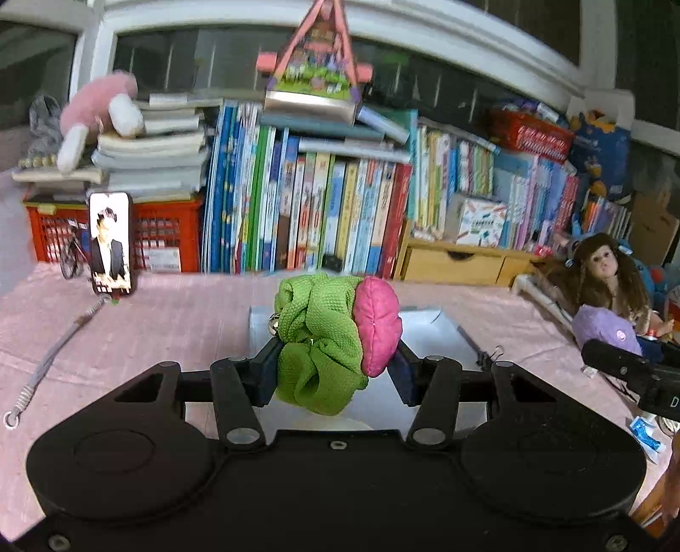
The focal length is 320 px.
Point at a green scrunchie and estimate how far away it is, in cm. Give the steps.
Location: (319, 359)
Endpoints: (285, 345), (361, 343)
Apparent size = sqrt((361 - 285)^2 + (345 - 343)^2) = 76 px
Physical size ≈ 3.1 cm
Depth = focal length * physical size / apparent size = 320 * 3.1 / 76 = 13.1 cm
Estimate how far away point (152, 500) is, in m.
0.035
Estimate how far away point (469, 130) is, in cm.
59.2
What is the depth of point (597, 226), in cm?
61.8
